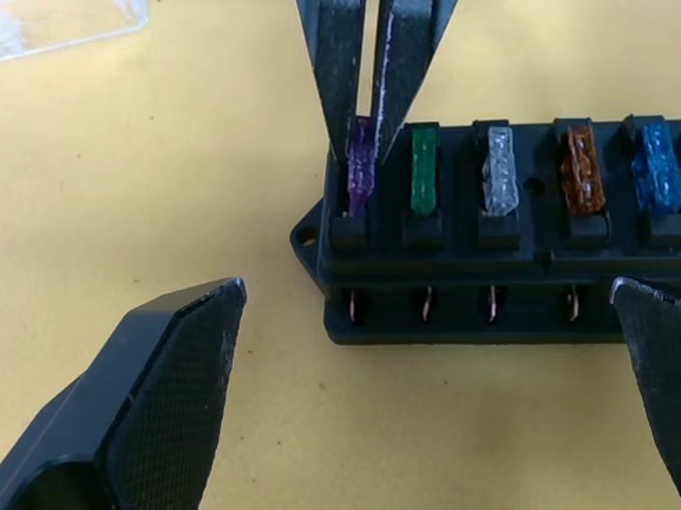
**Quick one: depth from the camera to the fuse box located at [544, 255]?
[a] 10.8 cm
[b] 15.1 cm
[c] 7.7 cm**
[a] 10.8 cm

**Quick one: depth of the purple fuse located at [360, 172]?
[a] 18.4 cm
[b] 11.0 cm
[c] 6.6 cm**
[b] 11.0 cm

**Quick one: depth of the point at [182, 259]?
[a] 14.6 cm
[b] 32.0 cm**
[a] 14.6 cm

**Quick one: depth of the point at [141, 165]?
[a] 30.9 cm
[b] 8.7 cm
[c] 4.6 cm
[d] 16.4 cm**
[d] 16.4 cm

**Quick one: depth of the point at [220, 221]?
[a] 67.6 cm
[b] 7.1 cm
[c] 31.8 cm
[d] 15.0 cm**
[d] 15.0 cm

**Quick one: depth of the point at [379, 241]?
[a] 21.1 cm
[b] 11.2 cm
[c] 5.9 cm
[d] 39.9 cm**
[b] 11.2 cm

